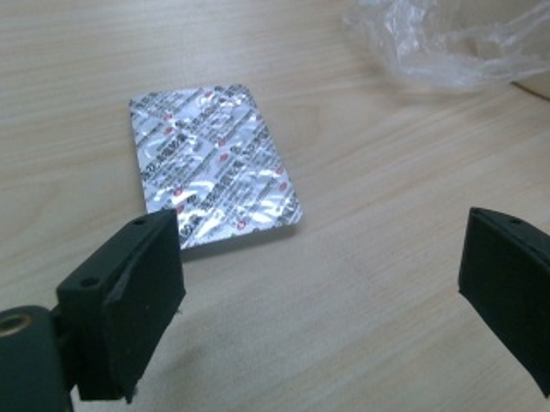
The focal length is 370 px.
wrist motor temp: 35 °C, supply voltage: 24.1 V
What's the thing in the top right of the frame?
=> It's some crumpled clear plastic, like a bag or wrapper.
Which is at less depth: the surface at column 361, row 273 or the surface at column 425, row 93?
=> The surface at column 361, row 273
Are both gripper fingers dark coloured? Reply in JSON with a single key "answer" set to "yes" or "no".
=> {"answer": "yes"}
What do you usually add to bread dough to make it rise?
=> Yeast
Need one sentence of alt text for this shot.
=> A silver foil blister pack lies on a pale wood-grain surface in front of an open black gripper.
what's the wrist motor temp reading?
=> 35 °C
Assess if the silver blister pack at column 213, row 163 is at a larger distance from the camera than the surface at column 131, row 316. (Y/N)
=> Y
